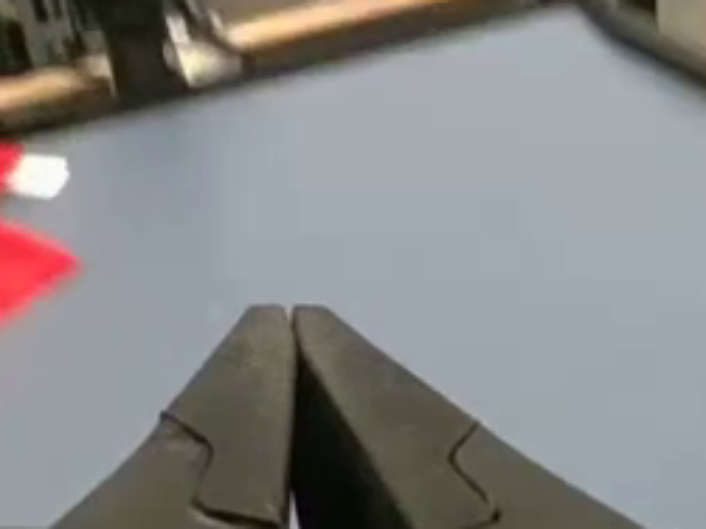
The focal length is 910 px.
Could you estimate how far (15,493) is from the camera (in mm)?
402

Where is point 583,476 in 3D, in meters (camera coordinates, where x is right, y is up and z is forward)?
(0.087, -0.081, 0.381)

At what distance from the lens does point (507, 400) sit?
421mm

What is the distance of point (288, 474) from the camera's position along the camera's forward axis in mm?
72

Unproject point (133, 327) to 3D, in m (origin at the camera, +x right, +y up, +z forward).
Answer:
(-0.120, -0.035, 0.498)

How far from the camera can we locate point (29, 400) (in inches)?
17.97

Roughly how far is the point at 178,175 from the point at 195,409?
0.582 meters

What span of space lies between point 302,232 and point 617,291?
0.181m

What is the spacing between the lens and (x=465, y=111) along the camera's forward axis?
0.671 m

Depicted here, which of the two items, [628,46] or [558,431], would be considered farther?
[628,46]

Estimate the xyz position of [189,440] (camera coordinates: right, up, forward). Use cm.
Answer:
(-1.3, -1.4, 7.2)

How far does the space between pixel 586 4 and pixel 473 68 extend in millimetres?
130

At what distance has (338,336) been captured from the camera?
9.8 centimetres

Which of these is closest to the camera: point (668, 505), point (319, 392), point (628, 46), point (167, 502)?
point (167, 502)

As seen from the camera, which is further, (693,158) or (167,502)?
(693,158)

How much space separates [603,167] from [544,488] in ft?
1.743

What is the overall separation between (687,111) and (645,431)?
29.7 centimetres

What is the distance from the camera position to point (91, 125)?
74.2 cm

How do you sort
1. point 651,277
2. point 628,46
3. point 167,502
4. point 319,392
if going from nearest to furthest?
1. point 167,502
2. point 319,392
3. point 651,277
4. point 628,46

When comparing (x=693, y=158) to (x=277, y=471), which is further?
(x=693, y=158)

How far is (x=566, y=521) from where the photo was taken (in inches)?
2.57

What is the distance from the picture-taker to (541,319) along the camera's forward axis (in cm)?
46.4

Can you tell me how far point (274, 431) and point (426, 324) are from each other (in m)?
0.399
